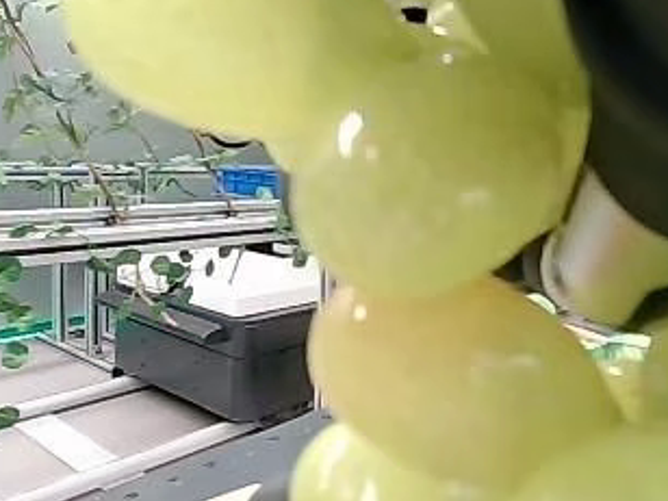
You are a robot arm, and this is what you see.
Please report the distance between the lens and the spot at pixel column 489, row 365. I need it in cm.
7.7 cm.
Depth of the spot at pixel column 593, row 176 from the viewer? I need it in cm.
6.8 cm.
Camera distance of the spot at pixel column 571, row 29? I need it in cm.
6.2 cm.
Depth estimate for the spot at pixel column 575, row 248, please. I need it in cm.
7.3 cm.
